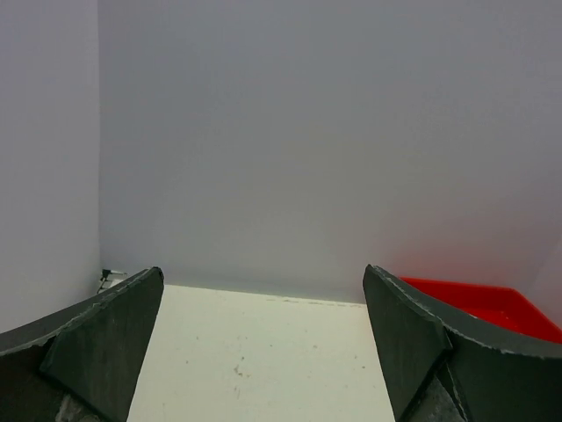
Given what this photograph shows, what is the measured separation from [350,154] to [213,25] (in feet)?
1.25

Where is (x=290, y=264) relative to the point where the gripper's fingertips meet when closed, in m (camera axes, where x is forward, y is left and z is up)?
(0.737, -0.017, -0.105)

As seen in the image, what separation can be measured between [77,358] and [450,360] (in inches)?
3.53

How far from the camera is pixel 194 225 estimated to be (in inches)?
32.08

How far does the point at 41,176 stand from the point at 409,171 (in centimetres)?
72.5

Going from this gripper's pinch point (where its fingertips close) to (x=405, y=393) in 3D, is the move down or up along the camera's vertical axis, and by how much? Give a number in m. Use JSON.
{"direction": "down", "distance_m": 0.031}

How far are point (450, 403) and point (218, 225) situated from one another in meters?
0.77

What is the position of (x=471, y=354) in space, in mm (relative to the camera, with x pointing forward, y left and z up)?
(69, -38, -28)

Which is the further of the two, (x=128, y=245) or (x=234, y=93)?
(x=128, y=245)

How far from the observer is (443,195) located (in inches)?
33.16

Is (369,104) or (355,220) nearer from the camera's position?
(369,104)

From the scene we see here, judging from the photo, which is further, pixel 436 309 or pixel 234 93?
pixel 234 93

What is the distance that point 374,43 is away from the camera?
26.53 inches

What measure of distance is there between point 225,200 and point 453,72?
565mm

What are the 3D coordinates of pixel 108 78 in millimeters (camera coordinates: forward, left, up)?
(661, 348, 263)

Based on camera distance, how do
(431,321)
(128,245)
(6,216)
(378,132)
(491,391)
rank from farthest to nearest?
(128,245) > (378,132) > (6,216) > (431,321) > (491,391)

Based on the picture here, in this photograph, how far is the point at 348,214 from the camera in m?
0.84

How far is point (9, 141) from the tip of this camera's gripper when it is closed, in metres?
0.46

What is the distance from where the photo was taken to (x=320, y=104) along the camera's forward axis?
2.359 ft

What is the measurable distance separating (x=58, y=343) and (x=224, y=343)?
0.68 m

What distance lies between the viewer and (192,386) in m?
0.60

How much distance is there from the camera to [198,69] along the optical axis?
2.191 feet

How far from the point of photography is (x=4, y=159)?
424 mm

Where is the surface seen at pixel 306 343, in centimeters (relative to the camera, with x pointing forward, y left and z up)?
(74.9, -4.4, -28.4)

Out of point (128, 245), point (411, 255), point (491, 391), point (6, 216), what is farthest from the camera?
point (411, 255)

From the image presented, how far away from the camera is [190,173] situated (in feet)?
2.49

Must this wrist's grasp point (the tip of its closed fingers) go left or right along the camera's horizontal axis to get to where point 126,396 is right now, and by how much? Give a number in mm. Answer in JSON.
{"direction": "left", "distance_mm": 44}
